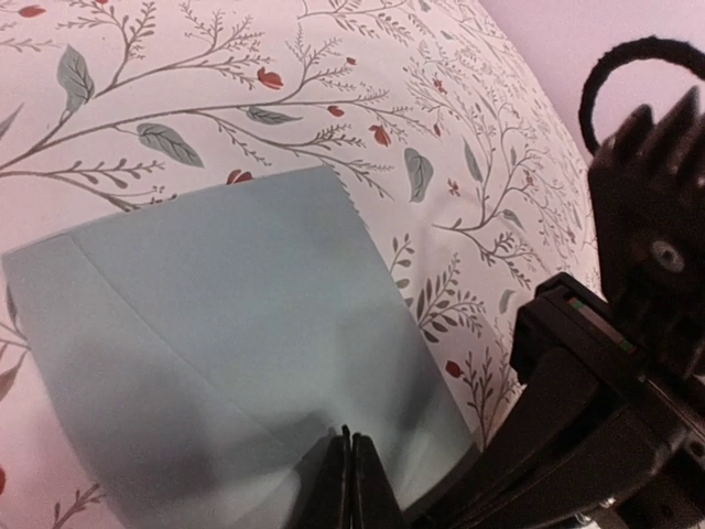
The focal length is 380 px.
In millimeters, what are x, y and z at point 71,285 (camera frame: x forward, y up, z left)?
(71, -6, 65)

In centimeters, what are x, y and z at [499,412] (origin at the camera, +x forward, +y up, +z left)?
(14.9, -6.8, -6.7)

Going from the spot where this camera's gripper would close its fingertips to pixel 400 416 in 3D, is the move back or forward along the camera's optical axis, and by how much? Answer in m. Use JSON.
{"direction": "forward", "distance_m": 0.021}

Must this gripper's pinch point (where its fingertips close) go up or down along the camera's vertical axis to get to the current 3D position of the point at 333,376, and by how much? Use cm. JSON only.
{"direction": "up", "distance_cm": 1.8}

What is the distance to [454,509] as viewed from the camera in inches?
3.28

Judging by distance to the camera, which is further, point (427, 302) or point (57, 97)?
point (427, 302)

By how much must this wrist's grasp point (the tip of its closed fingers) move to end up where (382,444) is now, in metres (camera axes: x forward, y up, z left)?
(0.013, -0.005, -0.010)

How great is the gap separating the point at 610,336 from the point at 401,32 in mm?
227

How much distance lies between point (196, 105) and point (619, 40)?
2.041 feet

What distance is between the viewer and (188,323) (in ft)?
0.284

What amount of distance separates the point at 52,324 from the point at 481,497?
114 mm

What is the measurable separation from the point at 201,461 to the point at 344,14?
22.4 centimetres

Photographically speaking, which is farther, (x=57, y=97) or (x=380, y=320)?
(x=380, y=320)

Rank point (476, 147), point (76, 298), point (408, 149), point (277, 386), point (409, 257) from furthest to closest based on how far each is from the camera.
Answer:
point (476, 147), point (408, 149), point (409, 257), point (277, 386), point (76, 298)

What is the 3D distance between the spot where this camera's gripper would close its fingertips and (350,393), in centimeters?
1.8

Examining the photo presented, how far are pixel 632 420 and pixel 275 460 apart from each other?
0.095 meters

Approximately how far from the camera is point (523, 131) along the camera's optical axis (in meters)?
0.310

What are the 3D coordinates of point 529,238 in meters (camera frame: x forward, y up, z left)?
(0.227, 0.014, -0.118)

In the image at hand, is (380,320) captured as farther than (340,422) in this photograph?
Yes

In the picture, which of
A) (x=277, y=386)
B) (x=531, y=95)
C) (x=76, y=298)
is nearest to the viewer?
(x=76, y=298)

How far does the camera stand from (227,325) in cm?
9.2

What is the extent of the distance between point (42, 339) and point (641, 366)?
157 mm

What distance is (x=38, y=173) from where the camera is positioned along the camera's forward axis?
72 mm

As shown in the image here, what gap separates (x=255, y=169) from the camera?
0.376 ft

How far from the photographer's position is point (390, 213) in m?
0.147

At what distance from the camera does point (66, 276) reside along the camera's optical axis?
0.232 ft

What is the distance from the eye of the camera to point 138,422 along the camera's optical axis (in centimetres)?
7.1
